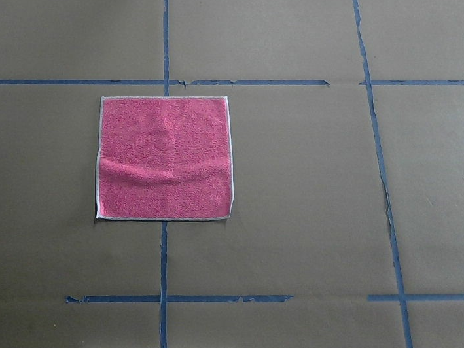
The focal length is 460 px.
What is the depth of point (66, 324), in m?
0.741
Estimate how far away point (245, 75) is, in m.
0.901
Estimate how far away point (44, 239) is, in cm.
79.0
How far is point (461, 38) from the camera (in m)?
0.938
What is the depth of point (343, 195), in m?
0.822
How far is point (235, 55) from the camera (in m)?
0.924
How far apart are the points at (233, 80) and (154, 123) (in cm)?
18.1
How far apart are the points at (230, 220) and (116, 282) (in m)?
0.221
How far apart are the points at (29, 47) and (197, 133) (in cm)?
38.6
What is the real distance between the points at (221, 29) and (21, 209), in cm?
52.1
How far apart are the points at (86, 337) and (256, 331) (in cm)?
27.4
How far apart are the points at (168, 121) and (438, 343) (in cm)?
57.8
